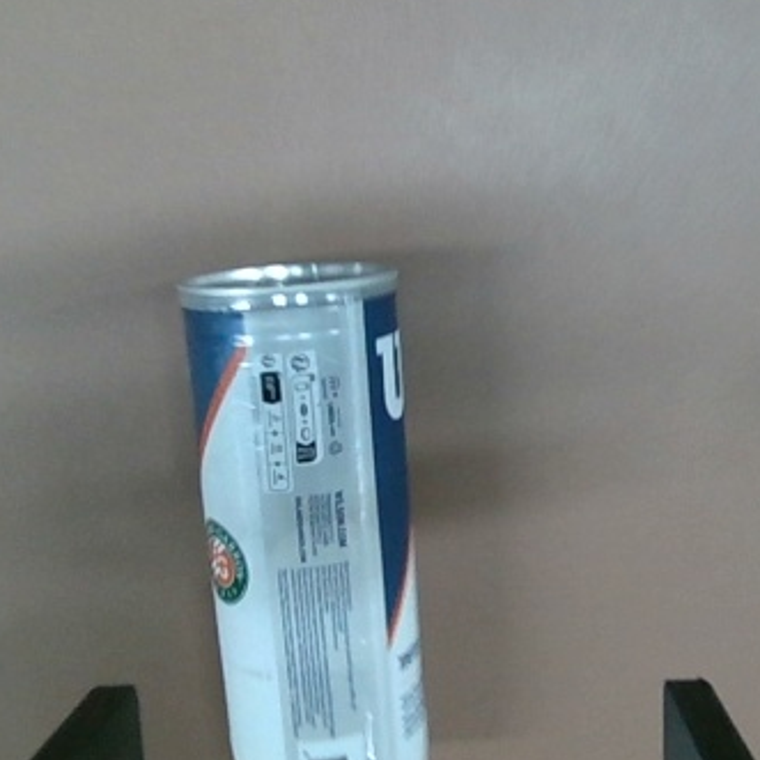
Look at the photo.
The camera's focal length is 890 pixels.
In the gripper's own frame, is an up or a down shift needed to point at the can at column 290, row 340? You'd move up.
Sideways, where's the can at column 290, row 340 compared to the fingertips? Best guess: 41 mm left.
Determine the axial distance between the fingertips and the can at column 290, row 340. I'd say 120 mm.
